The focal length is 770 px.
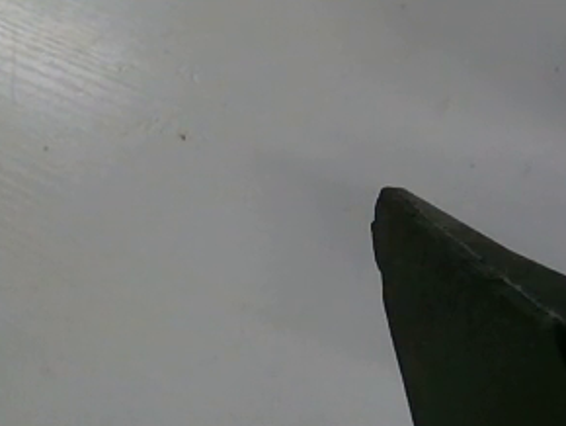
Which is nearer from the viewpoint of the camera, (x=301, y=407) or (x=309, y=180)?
(x=309, y=180)

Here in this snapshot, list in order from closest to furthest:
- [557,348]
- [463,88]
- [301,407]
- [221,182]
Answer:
1. [557,348]
2. [463,88]
3. [221,182]
4. [301,407]

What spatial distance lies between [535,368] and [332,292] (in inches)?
8.87

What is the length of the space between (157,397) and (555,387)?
277 millimetres

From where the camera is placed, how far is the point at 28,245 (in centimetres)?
32.2

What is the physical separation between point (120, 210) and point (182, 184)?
29 millimetres

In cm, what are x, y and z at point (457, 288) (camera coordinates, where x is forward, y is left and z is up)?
(11.0, -2.3, -1.0)

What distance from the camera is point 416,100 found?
11.07 inches

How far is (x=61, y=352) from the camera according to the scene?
0.340 meters

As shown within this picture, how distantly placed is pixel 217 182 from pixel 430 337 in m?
0.187

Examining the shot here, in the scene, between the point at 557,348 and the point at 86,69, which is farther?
the point at 86,69

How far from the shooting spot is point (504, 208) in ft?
0.959

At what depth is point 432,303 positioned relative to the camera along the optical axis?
4.78 inches

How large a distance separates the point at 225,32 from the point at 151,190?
0.071 metres

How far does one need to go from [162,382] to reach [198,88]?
0.131 m

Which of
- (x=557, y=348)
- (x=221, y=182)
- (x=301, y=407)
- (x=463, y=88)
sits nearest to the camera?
(x=557, y=348)

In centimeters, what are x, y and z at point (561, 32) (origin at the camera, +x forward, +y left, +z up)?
(26.7, -9.3, 6.1)

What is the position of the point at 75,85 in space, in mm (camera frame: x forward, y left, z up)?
(293, 82, 50)

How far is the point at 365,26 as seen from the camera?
27.3 cm

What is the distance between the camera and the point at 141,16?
280 millimetres

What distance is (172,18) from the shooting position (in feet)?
0.915

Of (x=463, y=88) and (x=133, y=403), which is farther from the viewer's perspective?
(x=133, y=403)

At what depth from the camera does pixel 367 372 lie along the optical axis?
0.324 meters
